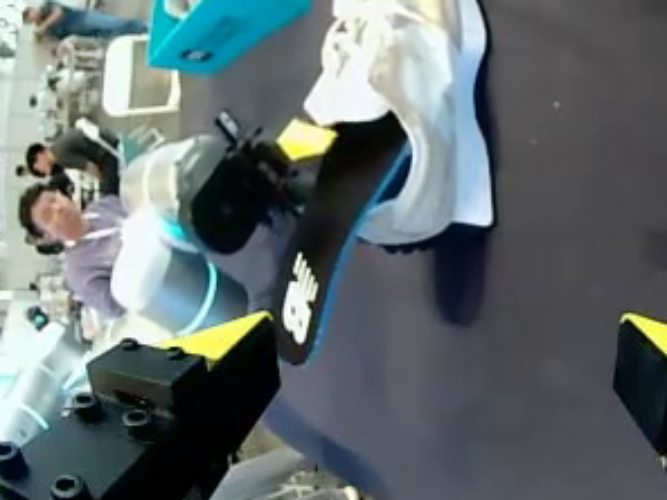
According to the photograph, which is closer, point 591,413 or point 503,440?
point 591,413

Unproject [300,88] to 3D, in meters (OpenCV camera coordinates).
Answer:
(-0.047, -0.207, 0.595)

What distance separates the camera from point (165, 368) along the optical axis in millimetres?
82

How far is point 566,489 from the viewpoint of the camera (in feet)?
1.113

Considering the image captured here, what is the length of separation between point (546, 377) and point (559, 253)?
10.5cm

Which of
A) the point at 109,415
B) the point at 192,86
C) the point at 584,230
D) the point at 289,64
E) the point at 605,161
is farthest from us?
the point at 192,86

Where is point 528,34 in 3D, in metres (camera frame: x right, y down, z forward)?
(0.149, -0.167, 0.319)

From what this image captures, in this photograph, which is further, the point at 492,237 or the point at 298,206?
the point at 298,206

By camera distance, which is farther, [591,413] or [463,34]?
[463,34]

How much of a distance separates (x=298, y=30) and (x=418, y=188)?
37.7 centimetres

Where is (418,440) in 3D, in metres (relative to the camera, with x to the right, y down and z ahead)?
(0.080, 0.210, 0.484)

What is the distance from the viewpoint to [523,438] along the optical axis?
0.371 metres

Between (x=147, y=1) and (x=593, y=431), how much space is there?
5635 millimetres

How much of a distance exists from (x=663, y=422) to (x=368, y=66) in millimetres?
295

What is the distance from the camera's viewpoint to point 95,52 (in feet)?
18.433

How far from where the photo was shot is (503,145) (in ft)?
1.163

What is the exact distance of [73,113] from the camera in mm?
5821

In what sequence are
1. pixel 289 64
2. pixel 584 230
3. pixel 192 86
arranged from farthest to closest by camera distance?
pixel 192 86, pixel 289 64, pixel 584 230

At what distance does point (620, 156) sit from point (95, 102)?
6.727m

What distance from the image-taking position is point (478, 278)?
1.286 feet

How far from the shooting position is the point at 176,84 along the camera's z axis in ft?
7.890

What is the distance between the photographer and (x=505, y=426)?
386 mm

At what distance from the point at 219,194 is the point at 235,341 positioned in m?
0.321
